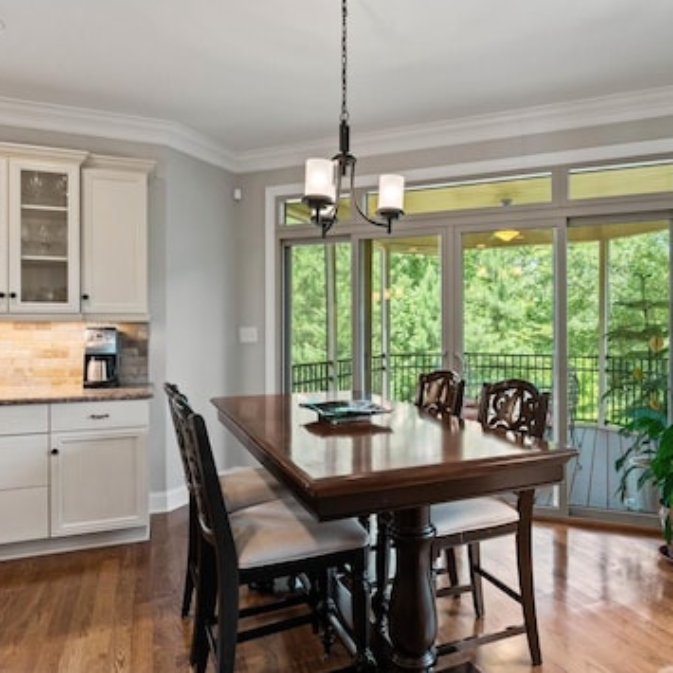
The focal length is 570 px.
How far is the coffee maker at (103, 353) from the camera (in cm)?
370.5
